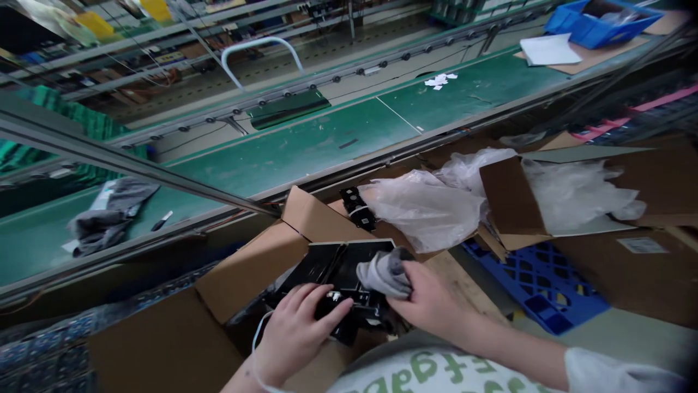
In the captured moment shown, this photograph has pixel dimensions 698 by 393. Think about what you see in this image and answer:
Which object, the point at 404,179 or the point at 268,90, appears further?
the point at 268,90

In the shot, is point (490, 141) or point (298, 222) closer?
point (298, 222)

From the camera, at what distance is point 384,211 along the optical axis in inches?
24.59

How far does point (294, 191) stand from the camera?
69.1 cm

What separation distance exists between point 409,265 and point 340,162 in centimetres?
57.8

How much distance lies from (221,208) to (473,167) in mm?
1159

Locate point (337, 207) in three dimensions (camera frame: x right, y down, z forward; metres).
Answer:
(-0.082, 0.067, 0.774)

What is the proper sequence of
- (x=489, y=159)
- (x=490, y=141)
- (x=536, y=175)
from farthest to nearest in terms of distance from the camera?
1. (x=490, y=141)
2. (x=489, y=159)
3. (x=536, y=175)

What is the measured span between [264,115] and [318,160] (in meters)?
0.892

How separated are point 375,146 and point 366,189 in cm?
24.0

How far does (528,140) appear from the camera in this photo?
1093 mm

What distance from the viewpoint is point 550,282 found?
3.405 ft

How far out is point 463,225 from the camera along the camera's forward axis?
0.636 metres

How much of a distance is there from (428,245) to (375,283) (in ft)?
1.688

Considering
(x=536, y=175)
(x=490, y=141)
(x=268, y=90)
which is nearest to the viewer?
(x=536, y=175)

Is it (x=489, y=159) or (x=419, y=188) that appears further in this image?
(x=489, y=159)

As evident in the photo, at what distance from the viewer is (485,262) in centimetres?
105.2

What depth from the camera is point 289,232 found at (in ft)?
2.512

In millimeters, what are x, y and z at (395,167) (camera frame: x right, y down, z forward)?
(202, -194, 885)

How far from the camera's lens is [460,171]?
93.5cm

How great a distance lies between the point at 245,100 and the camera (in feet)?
3.317

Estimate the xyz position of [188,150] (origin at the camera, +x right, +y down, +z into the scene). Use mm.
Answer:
(-1109, -401, 1142)

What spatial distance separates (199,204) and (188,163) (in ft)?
1.057
